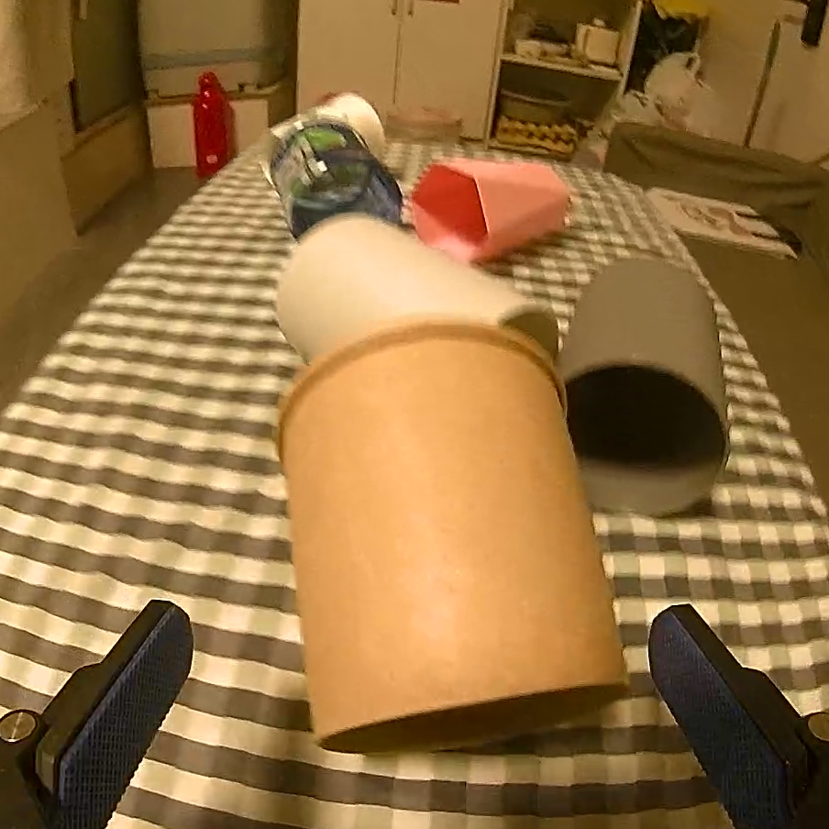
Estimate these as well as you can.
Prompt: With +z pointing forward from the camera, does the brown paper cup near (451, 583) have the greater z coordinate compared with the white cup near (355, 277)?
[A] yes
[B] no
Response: B

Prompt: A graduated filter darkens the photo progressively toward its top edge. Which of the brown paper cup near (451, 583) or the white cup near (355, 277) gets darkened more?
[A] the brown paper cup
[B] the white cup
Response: B

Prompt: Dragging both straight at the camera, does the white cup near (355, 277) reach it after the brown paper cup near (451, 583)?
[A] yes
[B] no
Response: A

